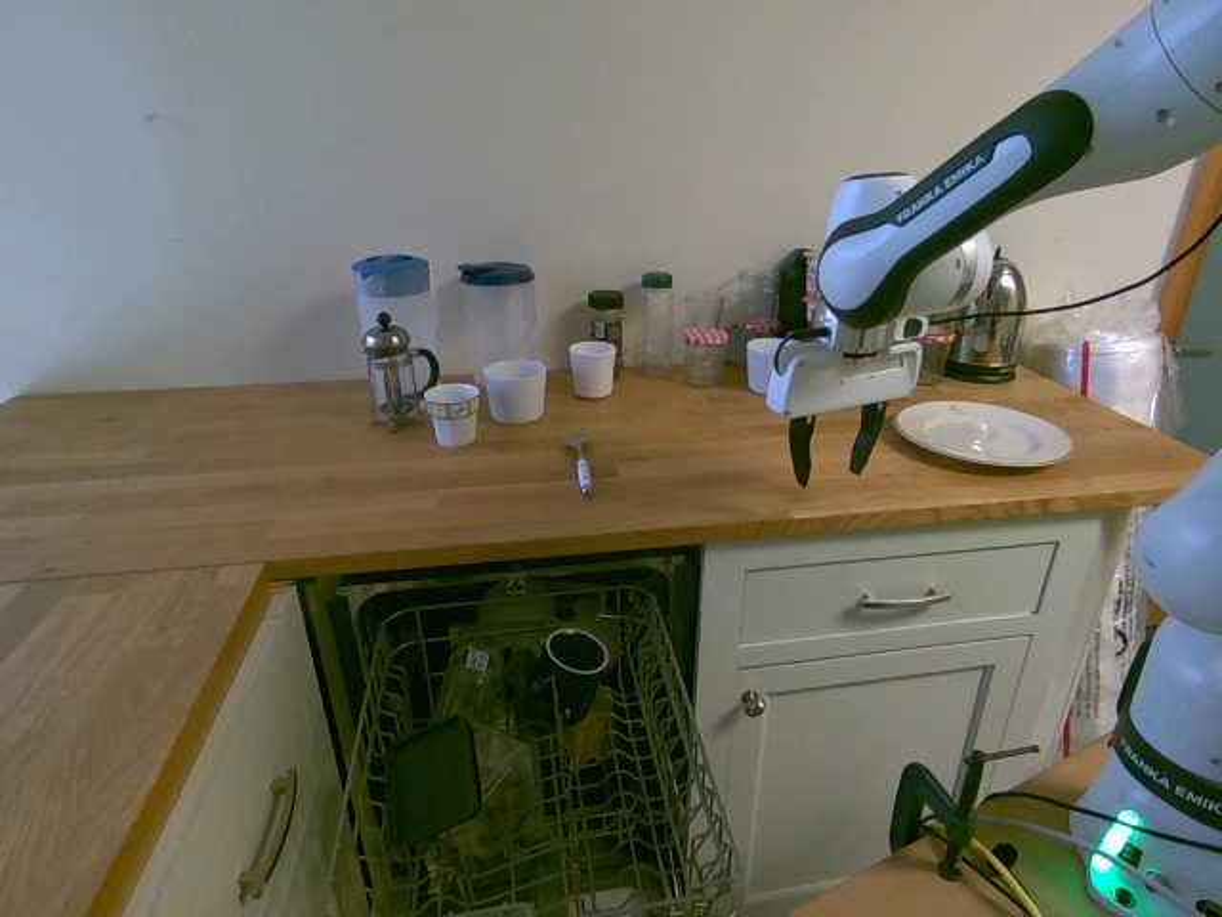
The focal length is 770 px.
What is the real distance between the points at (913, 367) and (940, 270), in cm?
21.9
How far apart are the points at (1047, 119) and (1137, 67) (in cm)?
5.8
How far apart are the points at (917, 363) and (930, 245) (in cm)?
28.8
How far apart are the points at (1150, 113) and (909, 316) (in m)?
0.235
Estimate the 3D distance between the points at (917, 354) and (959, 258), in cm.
19.3
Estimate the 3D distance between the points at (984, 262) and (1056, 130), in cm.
18.6
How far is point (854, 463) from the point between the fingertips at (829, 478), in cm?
4.2
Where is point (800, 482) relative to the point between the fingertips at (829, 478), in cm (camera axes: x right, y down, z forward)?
-4.1, 0.4, -2.4
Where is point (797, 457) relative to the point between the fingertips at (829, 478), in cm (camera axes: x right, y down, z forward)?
-4.8, -2.6, -3.5
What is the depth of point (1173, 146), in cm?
53.8
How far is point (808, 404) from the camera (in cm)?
85.2
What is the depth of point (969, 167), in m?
0.596
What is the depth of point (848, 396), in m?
0.874
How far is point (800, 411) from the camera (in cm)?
85.2
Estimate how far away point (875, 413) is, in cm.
91.3
